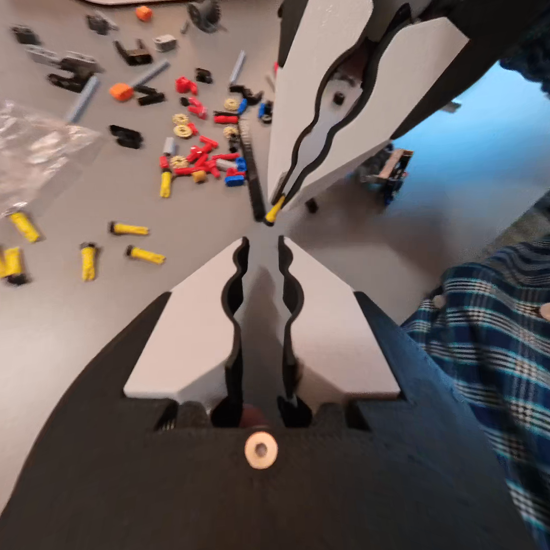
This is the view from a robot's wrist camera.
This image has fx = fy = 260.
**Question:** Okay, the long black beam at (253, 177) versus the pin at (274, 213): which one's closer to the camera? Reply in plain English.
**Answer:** Of the long black beam at (253, 177) and the pin at (274, 213), nearest the camera position is the pin.

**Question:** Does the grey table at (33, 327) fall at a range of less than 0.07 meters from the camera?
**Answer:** no

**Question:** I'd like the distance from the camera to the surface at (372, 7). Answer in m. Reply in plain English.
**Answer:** The surface at (372, 7) appears at a camera distance of 0.100 meters.

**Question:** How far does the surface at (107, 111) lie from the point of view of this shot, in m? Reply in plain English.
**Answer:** The camera is separated from the surface at (107, 111) by 0.198 meters.

